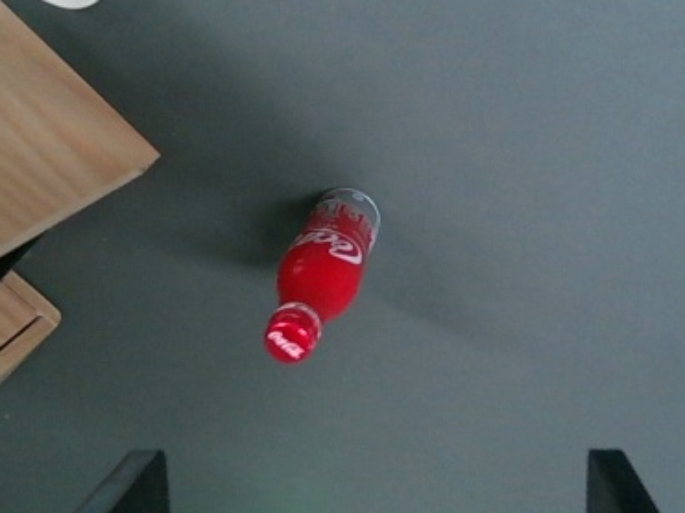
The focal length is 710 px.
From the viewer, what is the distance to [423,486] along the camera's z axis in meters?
0.67

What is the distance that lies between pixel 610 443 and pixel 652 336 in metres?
0.11

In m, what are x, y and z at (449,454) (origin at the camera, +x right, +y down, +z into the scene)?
(0.098, 0.180, 0.648)

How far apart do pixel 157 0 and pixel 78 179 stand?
25.2cm

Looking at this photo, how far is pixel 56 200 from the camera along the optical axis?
0.988 feet

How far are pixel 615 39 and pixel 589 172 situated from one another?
3.92 inches

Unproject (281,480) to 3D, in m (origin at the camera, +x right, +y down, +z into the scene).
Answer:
(-0.056, 0.211, 0.689)

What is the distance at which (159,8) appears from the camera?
52.3 cm

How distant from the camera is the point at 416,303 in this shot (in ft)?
1.94

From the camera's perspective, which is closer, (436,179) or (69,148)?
(69,148)

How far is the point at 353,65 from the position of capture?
0.52 meters

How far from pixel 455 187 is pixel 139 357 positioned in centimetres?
32.0

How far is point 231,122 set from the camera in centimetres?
55.0

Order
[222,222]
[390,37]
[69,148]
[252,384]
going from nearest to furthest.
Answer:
1. [69,148]
2. [390,37]
3. [222,222]
4. [252,384]

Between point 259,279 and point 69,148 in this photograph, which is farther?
point 259,279

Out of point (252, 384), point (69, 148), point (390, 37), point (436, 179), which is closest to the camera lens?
point (69, 148)

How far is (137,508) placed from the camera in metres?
0.13

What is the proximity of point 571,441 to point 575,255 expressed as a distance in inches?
7.17

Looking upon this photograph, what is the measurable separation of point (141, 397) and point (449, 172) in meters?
0.35

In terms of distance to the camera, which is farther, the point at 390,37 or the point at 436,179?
the point at 436,179

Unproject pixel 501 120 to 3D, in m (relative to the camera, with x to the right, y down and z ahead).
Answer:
(0.118, -0.101, 0.516)

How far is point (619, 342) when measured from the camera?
1.890 ft

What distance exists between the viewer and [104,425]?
0.69 meters
